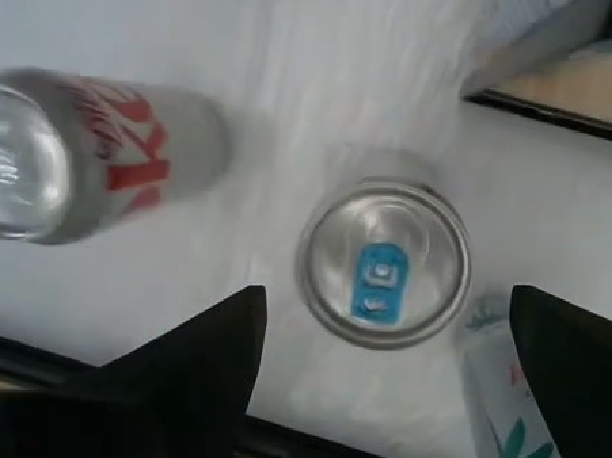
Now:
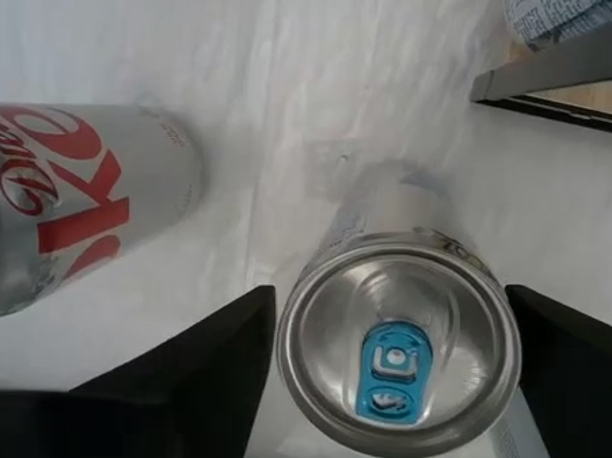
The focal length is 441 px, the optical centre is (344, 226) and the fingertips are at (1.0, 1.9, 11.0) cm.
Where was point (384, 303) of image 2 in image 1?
[374, 230]
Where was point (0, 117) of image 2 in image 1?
[82, 84]
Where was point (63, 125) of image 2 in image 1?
[126, 95]
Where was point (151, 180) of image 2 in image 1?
[188, 148]
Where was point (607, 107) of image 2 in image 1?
[567, 102]
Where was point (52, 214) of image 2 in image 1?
[117, 161]
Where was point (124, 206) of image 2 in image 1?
[165, 165]
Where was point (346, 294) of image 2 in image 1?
[347, 223]
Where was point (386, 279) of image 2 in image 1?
[376, 214]
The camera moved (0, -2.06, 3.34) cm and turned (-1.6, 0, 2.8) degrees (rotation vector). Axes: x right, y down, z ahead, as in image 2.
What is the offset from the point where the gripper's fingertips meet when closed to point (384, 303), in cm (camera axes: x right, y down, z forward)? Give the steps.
Same point in image 1: (374, 230)
Lens distortion: small
With the camera's turn undone = (374, 230) rotated by (1.6, 0, -2.8) degrees = (374, 216)
Shift in y = 216 - 303 = -87 px
Pixels from centre = 216 - 226 = -10 px
Depth = (focal length * move down - pixels from centre * move ahead) / shift = (441 * (-2.06) - (-10) * 3.34) / (-87) = (-908.46 - (-33.4)) / (-87) = -875.06 / (-87) = 10.1 cm
Right of the camera = (x - centre x) * depth / focal length = (384 - 344) * 10.1 / 441 = 0.9 cm
Down from the camera = (y - centre y) * depth / focal length = (303 - 226) * 10.1 / 441 = 1.8 cm
From the fingertips = (right, down, depth) - fingertips = (0.9, 1.8, 10.1) - (1.0, 1.9, 11.0) = (-0.1, -0.1, -0.9) cm
Would the fingertips close on that exact spot? yes
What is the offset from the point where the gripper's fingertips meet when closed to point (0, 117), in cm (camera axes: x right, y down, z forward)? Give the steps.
Same point in image 1: (82, 84)
Lens distortion: small
With the camera's turn undone = (82, 84) rotated by (1.6, 0, -2.8) degrees = (73, 83)
Shift in x = 73 - 0 = 73 px
Pixels from centre = 73 - 344 = -271 px
Depth = (focal length * move right - pixels from centre * move ahead) / shift = (441 * 0 - (-271) * 3.34) / 73 = (0 - (-905.14)) / 73 = 905.14 / 73 = 12.4 cm
Right of the camera = (x - centre x) * depth / focal length = (0 - 344) * 12.4 / 441 = -9.7 cm
Down from the camera = (y - centre y) * depth / focal length = (117 - 226) * 12.4 / 441 = -3.1 cm
From the fingertips = (right, down, depth) - fingertips = (-9.7, -3.1, 12.4) - (1.0, 1.9, 11.0) = (-10.7, -5.0, 1.4) cm
Would the fingertips close on that exact spot? no
